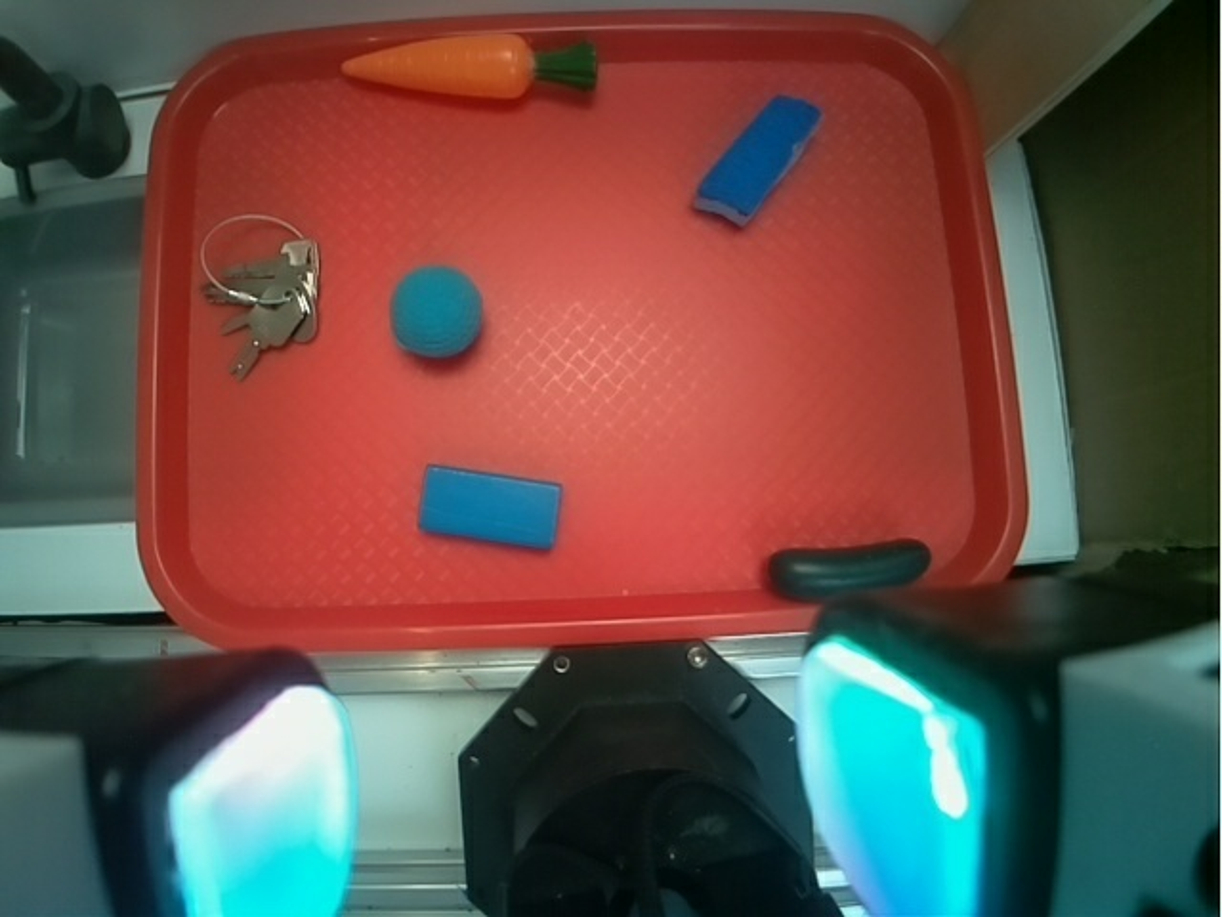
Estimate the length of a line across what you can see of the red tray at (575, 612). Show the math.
Physical size ≈ 40.1 cm
Edge pixels: (141, 346), (1003, 313)
Apparent size = √((1003 − 141)² + (346 − 313)²) = 863 px
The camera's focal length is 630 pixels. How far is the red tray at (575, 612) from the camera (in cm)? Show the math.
Distance = focal length × physical size ÷ apparent size = 630 × 40.1 ÷ 863 = 29.3 cm
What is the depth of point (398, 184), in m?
0.30
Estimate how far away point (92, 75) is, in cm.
29.7
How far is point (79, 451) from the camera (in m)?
0.29
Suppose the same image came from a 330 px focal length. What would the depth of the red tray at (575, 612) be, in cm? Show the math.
Distance = focal length × physical size ÷ apparent size = 330 × 40.1 ÷ 863 = 15.3 cm
